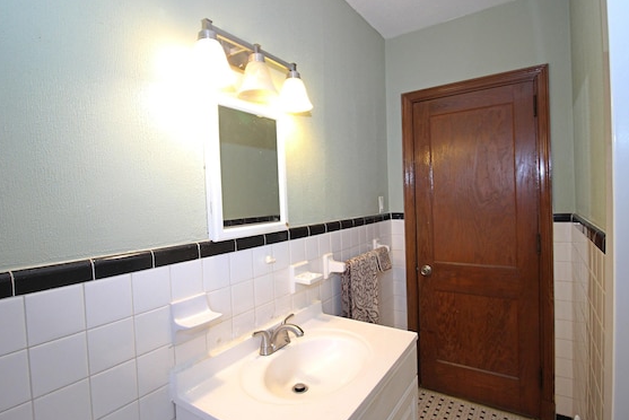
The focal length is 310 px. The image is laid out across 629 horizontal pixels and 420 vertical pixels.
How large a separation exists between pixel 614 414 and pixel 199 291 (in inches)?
44.6

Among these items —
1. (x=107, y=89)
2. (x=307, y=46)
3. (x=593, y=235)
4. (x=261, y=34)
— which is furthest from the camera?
(x=307, y=46)

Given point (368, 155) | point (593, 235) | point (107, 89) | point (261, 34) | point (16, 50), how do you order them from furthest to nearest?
point (368, 155) → point (261, 34) → point (593, 235) → point (107, 89) → point (16, 50)

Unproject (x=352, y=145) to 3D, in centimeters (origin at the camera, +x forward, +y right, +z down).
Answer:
(185, 23, -38)

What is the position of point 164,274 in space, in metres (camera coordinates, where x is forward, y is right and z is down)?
(0.90, -0.43, 0.19)

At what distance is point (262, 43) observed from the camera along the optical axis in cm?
126

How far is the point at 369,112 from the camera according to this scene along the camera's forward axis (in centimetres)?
204

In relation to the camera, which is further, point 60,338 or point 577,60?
point 577,60

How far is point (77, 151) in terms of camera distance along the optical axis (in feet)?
2.45

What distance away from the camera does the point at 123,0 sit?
839 mm

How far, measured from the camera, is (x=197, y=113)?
3.35ft

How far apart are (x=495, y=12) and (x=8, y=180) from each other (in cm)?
242

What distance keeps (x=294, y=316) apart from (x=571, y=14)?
2024 millimetres

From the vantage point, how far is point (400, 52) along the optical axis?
7.25ft

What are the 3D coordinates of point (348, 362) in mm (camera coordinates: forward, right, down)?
(1224, 133, 599)

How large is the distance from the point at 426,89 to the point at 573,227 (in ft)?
3.88

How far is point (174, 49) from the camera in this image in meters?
0.96

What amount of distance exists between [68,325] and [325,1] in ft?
5.76

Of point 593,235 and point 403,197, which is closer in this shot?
point 593,235

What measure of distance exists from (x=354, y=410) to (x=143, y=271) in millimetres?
687

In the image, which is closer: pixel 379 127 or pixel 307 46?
pixel 307 46

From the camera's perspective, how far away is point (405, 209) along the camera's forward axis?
2195 mm

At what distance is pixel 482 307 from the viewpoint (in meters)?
2.01
